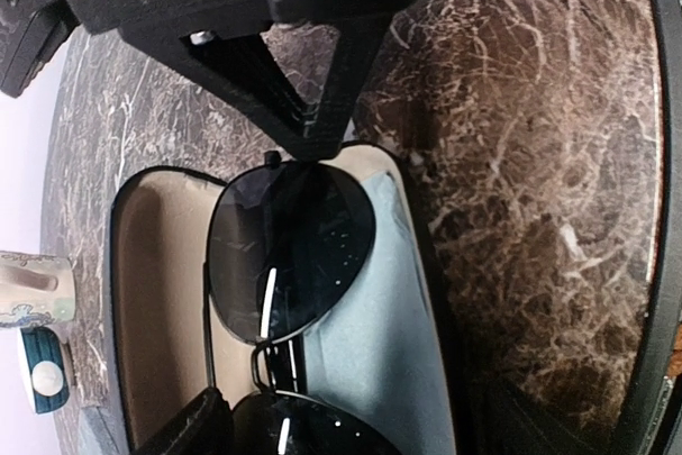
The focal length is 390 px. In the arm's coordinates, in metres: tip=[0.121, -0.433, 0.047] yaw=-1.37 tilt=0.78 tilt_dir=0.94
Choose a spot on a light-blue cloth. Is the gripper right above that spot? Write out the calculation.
Light-blue cloth: at (373, 357)
Where the gripper would land: (393, 386)
Error right in the picture ≈ -0.007 m
Error up in the picture ≈ 0.009 m
Picture right, in the arm's axes = (cos(yaw), sin(yaw)) = (cos(-1.37), sin(-1.37)) = (0.199, -0.980)
Picture up, in the arm's axes = (-sin(yaw), cos(yaw)) = (0.980, 0.199)
Move = error right × picture right + error up × picture up = -0.007 × (0.199, -0.980) + 0.009 × (0.980, 0.199) = (0.007, 0.009) m
New position = tip + move = (0.121, -0.433) + (0.007, 0.009) = (0.128, -0.424) m
Distance to move = √(0.007² + 0.009²) = 0.011 m
Lined up (within 0.02 m)? 0.011 < 0.02, so yes
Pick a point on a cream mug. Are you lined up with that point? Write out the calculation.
Cream mug: at (36, 282)
Where the gripper would land: (393, 386)
Error right in the picture ≈ -0.387 m
Error up in the picture ≈ 0.004 m
Picture right, in the arm's axes = (cos(yaw), sin(yaw)) = (cos(-1.37), sin(-1.37)) = (0.199, -0.980)
Picture up, in the arm's axes = (-sin(yaw), cos(yaw)) = (0.980, 0.199)
Move = error right × picture right + error up × picture up = -0.387 × (0.199, -0.980) + 0.004 × (0.980, 0.199) = (-0.073, 0.380) m
New position = tip + move = (0.121, -0.433) + (-0.073, 0.380) = (0.048, -0.053) m
Distance to move = √((-0.073)² + 0.380²) = 0.387 m
Lined up (within 0.02 m)? 0.387 ≥ 0.02, so no
